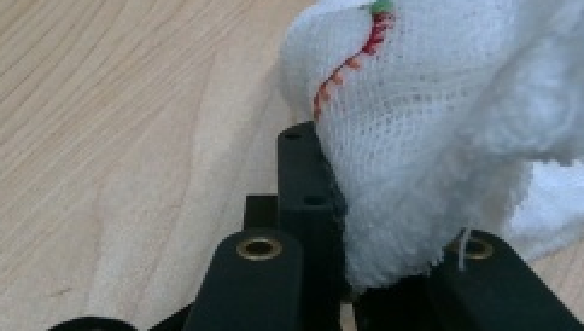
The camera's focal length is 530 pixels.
Q1. Depth-wise, the point at [527, 228] or the point at [37, 136]: which comes first?
A1. the point at [527, 228]

Q2. Is the distance from the camera to the point at [155, 22] smaller than the distance from the camera to the point at [440, 300]? True or false?
A2. false

Q3. I'd like the distance from the camera to the point at [387, 237]. No need to be exact.
A3. 8 centimeters

